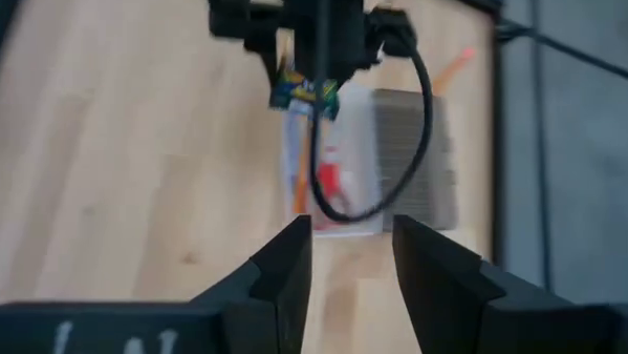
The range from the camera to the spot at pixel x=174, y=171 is 17 inches.
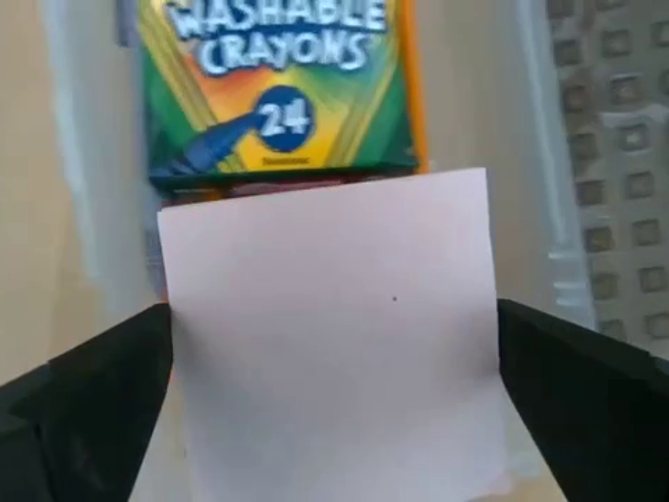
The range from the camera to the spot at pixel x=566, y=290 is 7 inches.
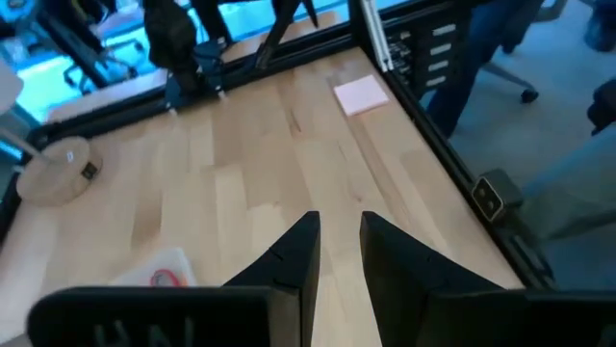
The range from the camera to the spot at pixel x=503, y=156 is 53 inches.
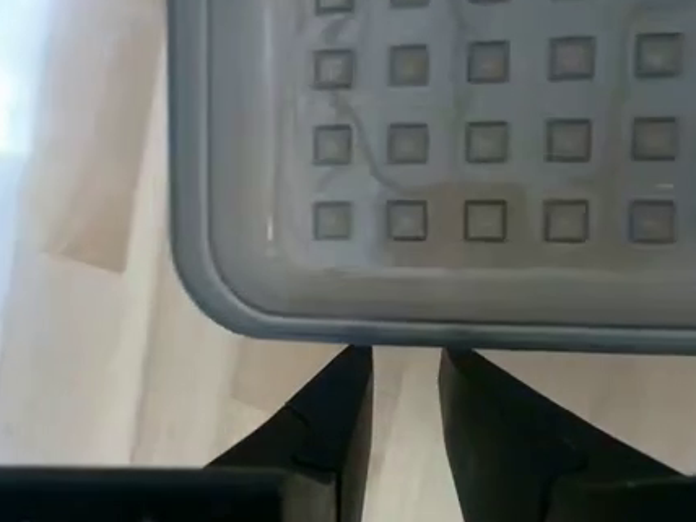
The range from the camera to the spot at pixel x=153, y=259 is 7 inches.
